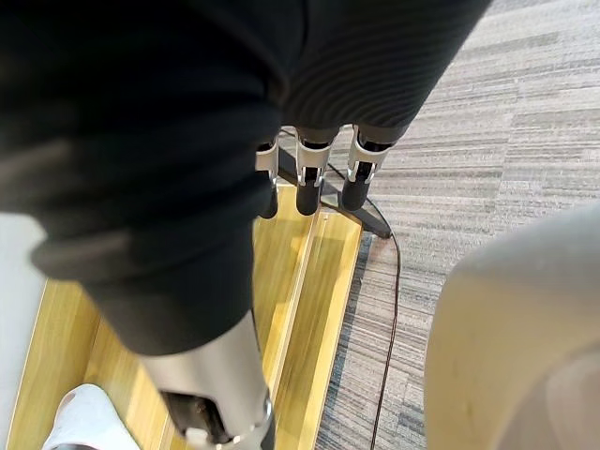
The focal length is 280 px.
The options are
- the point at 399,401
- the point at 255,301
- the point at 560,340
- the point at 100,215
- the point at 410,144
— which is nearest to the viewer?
the point at 100,215

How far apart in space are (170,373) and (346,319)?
1.978ft

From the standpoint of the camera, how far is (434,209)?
55.3 centimetres

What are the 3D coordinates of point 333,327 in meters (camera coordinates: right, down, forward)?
(0.077, 0.173, 0.539)

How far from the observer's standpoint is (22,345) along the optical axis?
377 mm

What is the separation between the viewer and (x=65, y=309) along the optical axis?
0.384 metres

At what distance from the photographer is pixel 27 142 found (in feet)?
0.120

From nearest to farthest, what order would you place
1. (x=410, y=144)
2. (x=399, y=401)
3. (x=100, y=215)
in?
1. (x=100, y=215)
2. (x=399, y=401)
3. (x=410, y=144)

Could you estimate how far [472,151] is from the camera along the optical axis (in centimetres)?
52.9

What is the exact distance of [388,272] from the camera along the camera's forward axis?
1.919ft

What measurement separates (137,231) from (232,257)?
0.017 m

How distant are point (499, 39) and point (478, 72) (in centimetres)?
7.1

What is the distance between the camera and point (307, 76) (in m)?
0.063

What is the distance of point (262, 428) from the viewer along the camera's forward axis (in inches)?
2.74

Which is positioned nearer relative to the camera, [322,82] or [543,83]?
[322,82]

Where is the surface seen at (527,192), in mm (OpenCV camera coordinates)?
(394, -76, 468)

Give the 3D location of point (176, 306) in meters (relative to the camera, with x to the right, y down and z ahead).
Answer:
(-0.021, 0.012, 0.050)

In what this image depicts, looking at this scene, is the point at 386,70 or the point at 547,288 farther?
the point at 547,288

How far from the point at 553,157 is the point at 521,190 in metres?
0.068

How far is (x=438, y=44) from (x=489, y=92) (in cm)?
62.5

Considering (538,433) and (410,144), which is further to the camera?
(410,144)

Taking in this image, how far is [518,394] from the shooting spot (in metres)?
0.104
